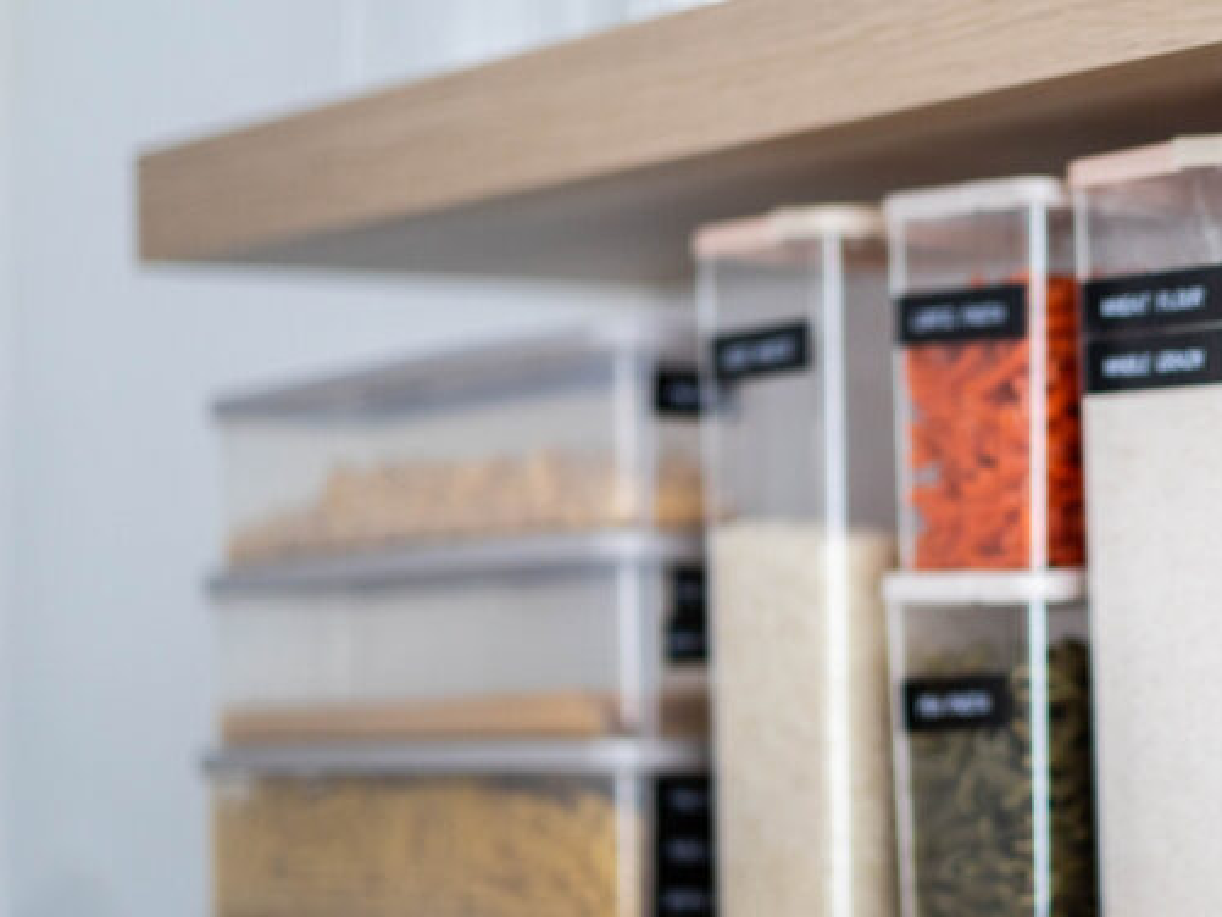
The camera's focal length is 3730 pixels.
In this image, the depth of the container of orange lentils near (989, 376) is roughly 1.28 m.
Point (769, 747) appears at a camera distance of 1.36 m.
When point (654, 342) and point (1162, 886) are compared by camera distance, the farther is point (654, 342).
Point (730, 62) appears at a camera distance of 1.30 m.
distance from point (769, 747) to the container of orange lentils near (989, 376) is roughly 0.17 m
